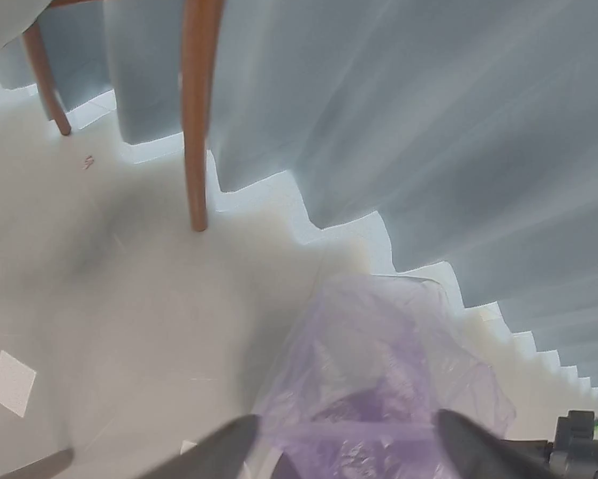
1. What is the distance between point (471, 156) and point (338, 157), measured point to point in mm?
197
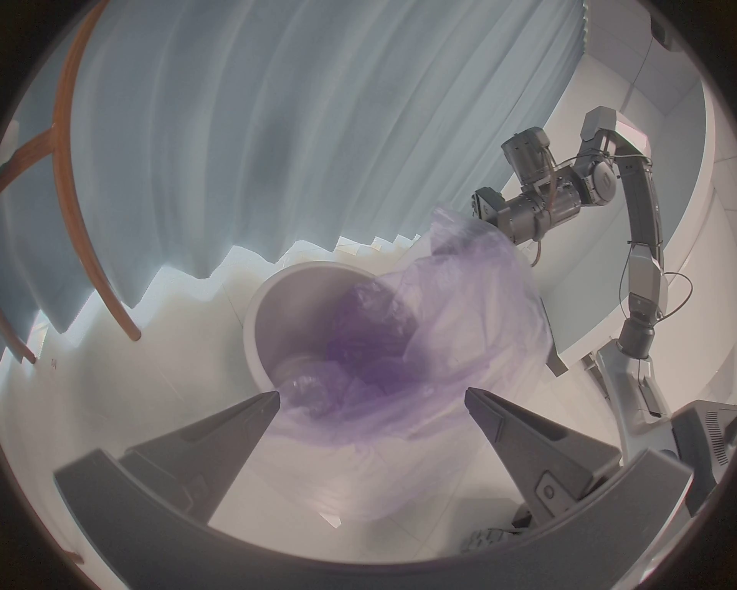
2. What is the distance between point (450, 463) and point (410, 138), measured point to point in mm?
923
